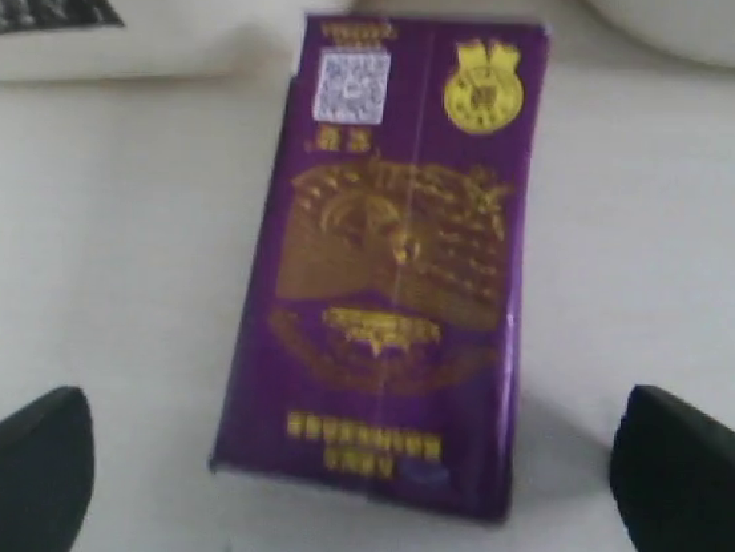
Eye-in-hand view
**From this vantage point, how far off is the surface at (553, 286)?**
5.4 in or so.

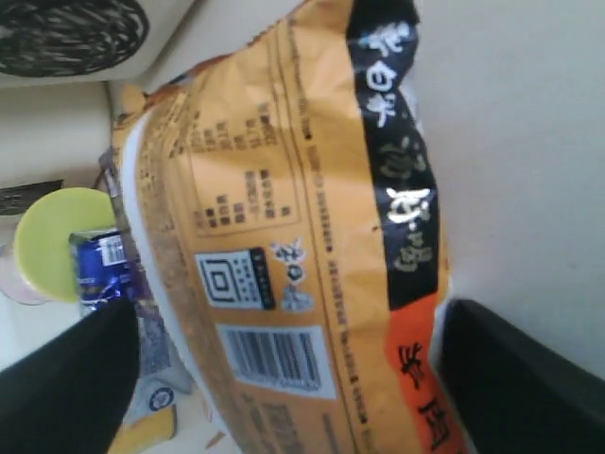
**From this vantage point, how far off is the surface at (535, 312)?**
3.7 in or so.

